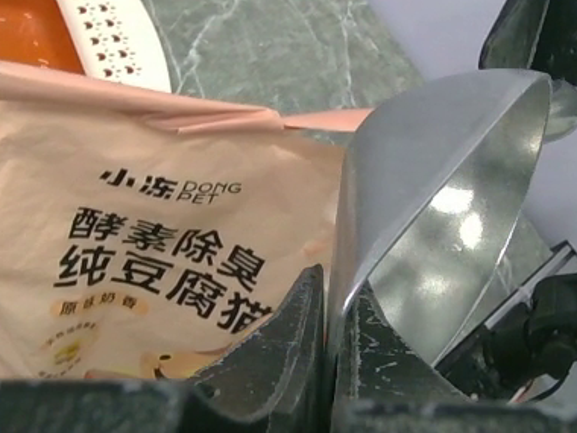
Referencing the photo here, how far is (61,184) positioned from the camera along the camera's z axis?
10.76 inches

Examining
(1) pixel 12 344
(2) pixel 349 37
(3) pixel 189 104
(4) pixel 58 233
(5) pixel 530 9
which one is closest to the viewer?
(3) pixel 189 104

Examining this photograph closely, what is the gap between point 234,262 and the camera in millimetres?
330

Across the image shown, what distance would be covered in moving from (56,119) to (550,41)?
0.809ft

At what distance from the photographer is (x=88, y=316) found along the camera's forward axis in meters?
0.338

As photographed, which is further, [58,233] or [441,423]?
[58,233]

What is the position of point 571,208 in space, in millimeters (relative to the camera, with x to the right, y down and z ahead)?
(420, -11, 837)

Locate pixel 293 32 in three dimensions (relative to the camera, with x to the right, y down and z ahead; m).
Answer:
(0.009, -0.245, 0.797)

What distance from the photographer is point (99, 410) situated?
0.116 ft

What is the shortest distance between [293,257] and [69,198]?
0.114m

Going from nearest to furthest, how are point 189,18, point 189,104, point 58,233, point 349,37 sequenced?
point 189,104, point 58,233, point 189,18, point 349,37

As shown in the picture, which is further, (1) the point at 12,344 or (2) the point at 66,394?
(1) the point at 12,344

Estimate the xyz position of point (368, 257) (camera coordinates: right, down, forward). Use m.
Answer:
(0.016, 0.008, 0.116)

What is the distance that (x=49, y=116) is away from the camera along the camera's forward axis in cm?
23.9

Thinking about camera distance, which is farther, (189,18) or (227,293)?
(189,18)

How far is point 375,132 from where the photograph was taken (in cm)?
15.0

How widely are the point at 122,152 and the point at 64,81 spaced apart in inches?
1.69

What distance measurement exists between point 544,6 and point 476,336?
1.543 ft

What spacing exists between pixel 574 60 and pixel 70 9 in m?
0.387

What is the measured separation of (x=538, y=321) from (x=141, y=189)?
0.445 metres

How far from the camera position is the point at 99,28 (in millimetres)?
491

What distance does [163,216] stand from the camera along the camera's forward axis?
302 millimetres

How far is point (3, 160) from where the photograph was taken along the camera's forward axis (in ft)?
0.834
